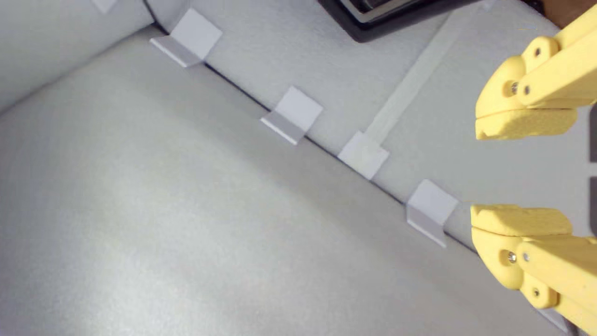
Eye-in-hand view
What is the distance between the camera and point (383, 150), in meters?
Point (383, 150) has a depth from the camera of 0.532 meters.
